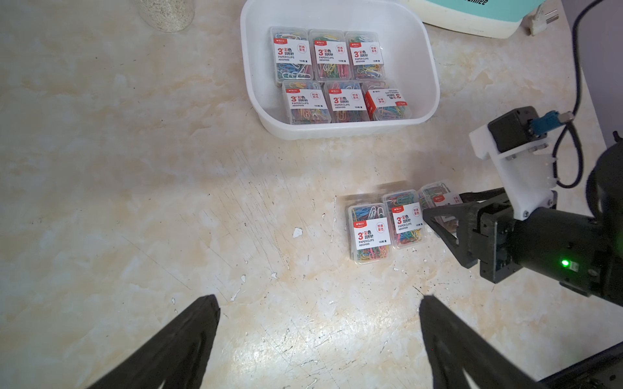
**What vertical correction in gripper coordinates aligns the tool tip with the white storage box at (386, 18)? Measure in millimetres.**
Up: 149 mm.

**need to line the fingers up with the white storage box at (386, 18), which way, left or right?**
Right.

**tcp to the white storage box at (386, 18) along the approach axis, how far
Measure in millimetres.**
309 mm.

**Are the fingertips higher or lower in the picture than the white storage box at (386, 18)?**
Lower.

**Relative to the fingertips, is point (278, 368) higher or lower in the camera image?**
Lower.

